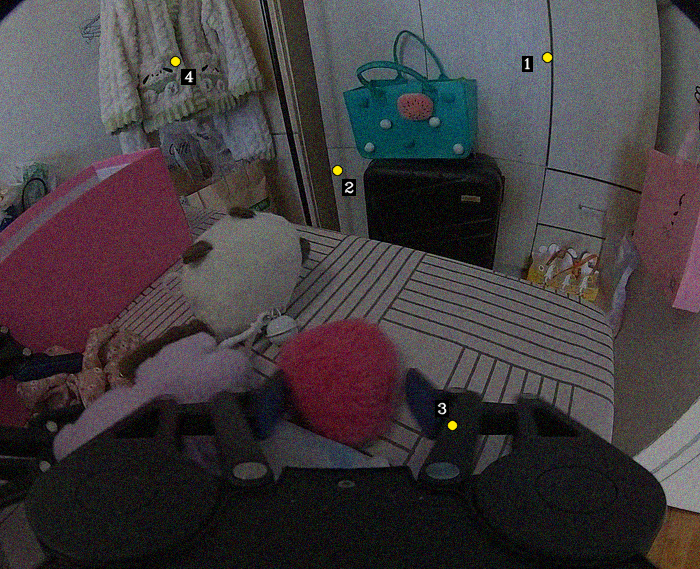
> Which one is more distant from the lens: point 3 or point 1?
Point 1
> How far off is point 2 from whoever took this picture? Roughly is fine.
101 centimetres
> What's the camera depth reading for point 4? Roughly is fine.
67 centimetres
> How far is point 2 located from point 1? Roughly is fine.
74 centimetres
